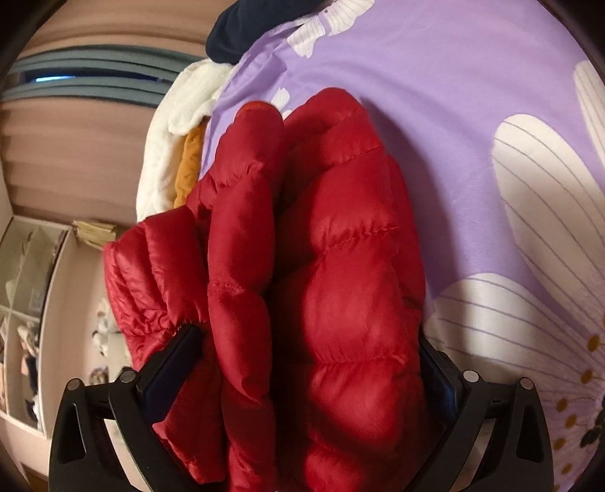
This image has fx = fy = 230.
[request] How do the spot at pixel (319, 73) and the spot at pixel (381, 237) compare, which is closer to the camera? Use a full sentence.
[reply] Of the two, the spot at pixel (319, 73) and the spot at pixel (381, 237), the one nearest the camera is the spot at pixel (381, 237).
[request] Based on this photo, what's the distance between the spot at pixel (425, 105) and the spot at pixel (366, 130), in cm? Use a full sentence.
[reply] The straight-line distance between the spot at pixel (425, 105) and the spot at pixel (366, 130) is 5.2 cm.
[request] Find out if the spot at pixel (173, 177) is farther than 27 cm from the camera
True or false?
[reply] True.
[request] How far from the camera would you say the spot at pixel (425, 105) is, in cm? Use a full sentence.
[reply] From the viewpoint of this photo, the spot at pixel (425, 105) is 9.2 cm away.
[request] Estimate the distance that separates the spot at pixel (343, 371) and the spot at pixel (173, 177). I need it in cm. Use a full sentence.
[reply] Going straight from the spot at pixel (343, 371) to the spot at pixel (173, 177) covers 60.3 cm.
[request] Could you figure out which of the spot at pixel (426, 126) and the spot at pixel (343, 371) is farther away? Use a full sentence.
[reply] Of the pair the spot at pixel (426, 126) and the spot at pixel (343, 371), the one farther out is the spot at pixel (426, 126).
